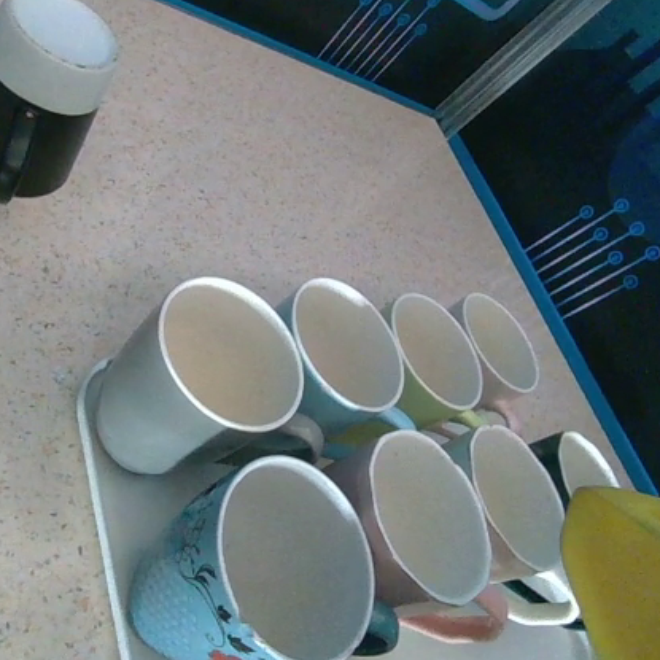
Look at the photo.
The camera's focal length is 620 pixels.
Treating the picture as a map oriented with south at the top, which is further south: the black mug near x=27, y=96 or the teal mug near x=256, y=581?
the black mug
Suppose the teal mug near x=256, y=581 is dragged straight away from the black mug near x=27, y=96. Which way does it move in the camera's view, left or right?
right
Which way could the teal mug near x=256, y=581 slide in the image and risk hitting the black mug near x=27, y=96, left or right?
left
